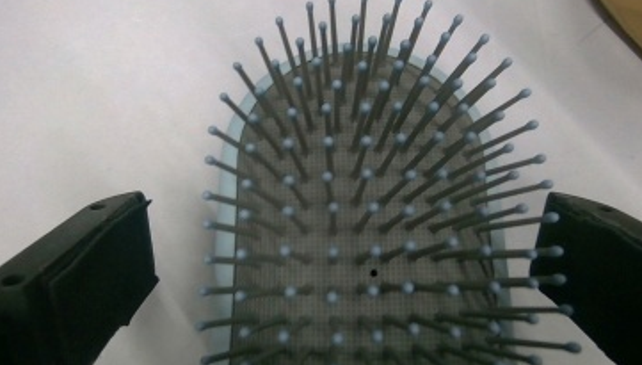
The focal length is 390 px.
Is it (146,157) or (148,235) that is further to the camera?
(146,157)

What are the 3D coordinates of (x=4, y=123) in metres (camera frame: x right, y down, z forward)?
(-0.096, -0.018, 0.114)

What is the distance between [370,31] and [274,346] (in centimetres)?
9.9

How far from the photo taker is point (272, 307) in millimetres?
78

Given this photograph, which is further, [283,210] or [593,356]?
[593,356]

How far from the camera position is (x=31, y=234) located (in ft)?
0.350

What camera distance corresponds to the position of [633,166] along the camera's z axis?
4.71 inches

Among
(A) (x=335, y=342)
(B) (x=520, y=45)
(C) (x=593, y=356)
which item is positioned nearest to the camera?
(A) (x=335, y=342)

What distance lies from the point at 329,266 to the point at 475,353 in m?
0.034

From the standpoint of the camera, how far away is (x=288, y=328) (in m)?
0.081

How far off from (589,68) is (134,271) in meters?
0.144

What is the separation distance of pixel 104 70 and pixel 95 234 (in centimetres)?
7.5

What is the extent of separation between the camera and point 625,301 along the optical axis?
0.210 ft

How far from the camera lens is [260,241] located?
84 mm

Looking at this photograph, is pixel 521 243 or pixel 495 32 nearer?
pixel 521 243

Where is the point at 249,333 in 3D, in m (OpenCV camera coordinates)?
(-0.014, 0.030, 0.076)

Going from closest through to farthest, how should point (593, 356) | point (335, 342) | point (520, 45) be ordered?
point (335, 342) < point (593, 356) < point (520, 45)

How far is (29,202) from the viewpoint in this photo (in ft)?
0.357

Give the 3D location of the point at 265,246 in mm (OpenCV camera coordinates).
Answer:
(-12, 14, 83)

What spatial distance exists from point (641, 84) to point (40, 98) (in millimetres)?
188

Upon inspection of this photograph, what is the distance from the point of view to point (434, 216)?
88 mm

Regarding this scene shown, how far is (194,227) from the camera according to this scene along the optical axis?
10.9cm
